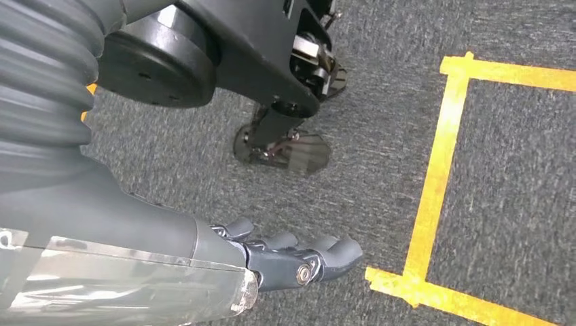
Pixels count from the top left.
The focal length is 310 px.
depth reading for the yellow tape square located at [434, 203] (centimetres):
30.0
distance from camera to the spot at [224, 215] (centimetres):
33.9
measured depth of the spot at [272, 177] (centimetres):
33.9
distance camera to the spot at [212, 204] (centimetres):
34.5
the spot at [181, 189] camera distance (centimetres):
35.8
the spot at [325, 126] observed depth (centimetres):
33.9
